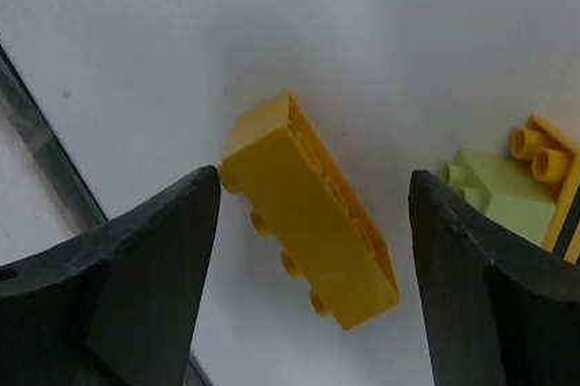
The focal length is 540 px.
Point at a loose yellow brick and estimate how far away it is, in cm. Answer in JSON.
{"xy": [309, 210], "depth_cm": 14.0}
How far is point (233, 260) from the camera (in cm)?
18.0
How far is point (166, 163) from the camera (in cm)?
16.7
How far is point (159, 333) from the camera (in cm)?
10.2
